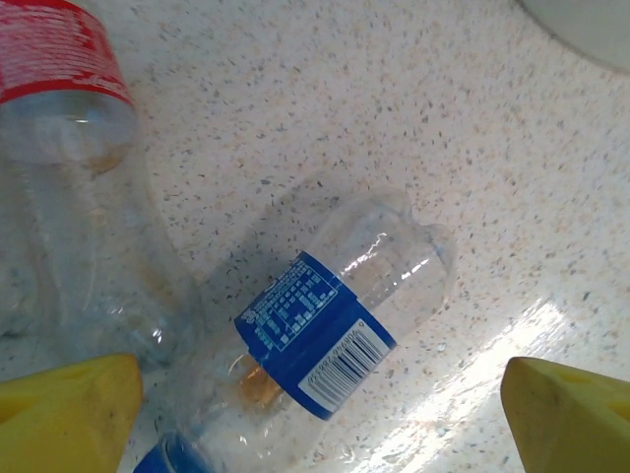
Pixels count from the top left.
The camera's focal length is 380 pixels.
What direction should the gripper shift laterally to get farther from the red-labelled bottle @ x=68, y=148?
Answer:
right
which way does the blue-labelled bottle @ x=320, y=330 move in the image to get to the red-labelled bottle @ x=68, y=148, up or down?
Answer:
up
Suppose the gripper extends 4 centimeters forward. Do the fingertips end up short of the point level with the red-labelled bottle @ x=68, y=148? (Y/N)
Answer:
Y
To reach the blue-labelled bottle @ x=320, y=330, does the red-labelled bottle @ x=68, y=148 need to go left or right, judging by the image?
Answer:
right
